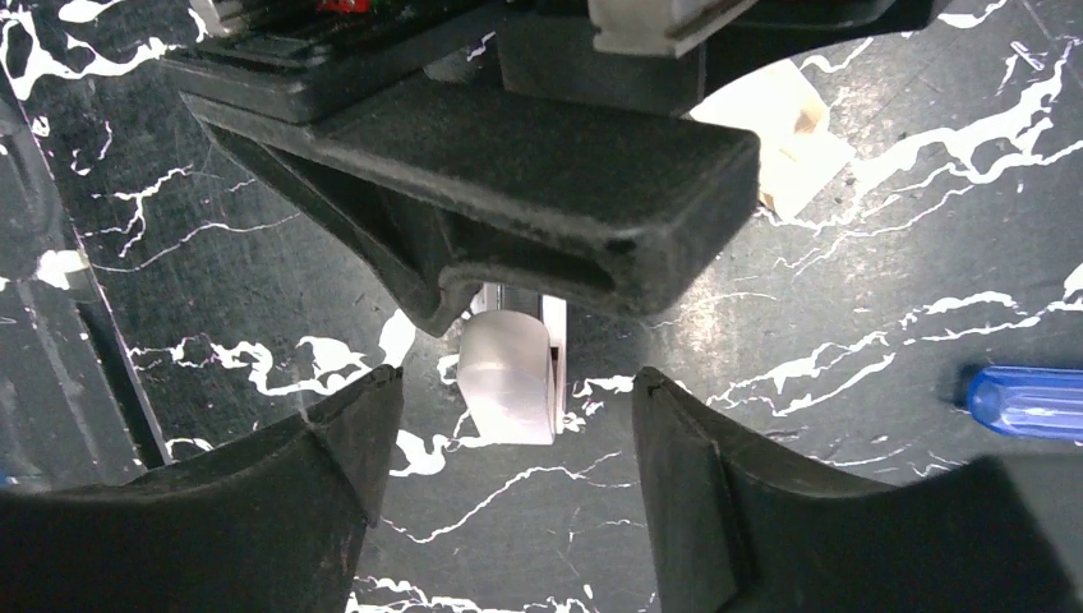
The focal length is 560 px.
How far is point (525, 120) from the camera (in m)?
0.06
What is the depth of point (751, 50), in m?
0.10
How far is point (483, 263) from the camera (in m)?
0.07
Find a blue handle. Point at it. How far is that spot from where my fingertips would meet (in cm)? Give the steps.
Where the fingertips would meet: pixel (513, 377), depth ≈ 14.9 cm
Blue handle: pixel (1021, 399), depth ≈ 17.1 cm
Forward = object depth − fingertip depth = 17.1 − 14.9 = 2.2 cm
Right of the fingertips ≈ 15.7 cm
Down from the fingertips ≈ 1.0 cm
Straight-line distance = √(forward² + right² + down²) = √(2.2² + 15.7² + 1.0²) = 15.9 cm
